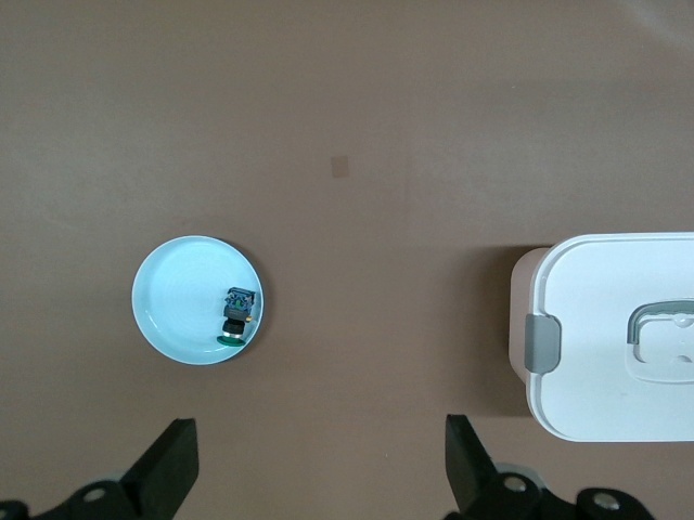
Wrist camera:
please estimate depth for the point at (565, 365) 467 mm
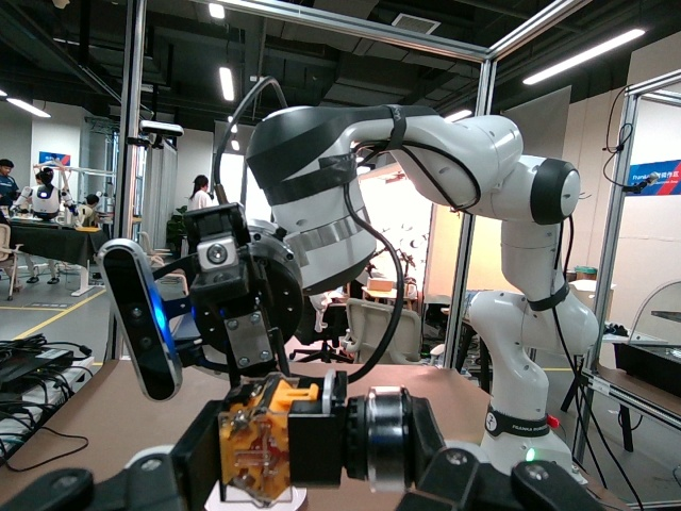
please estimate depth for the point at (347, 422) 140 mm
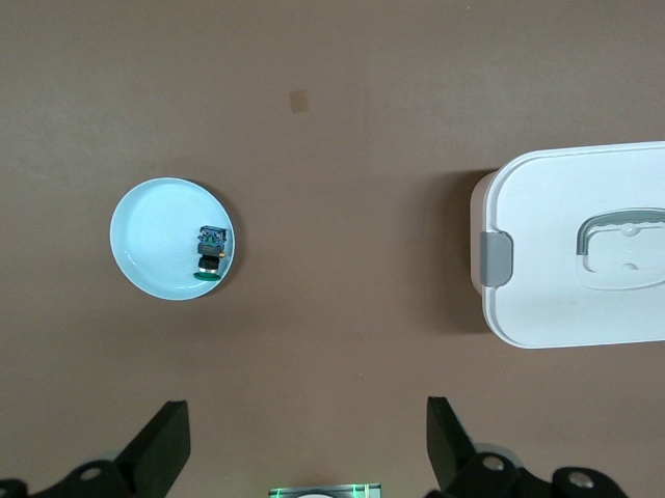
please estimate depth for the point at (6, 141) 586 mm
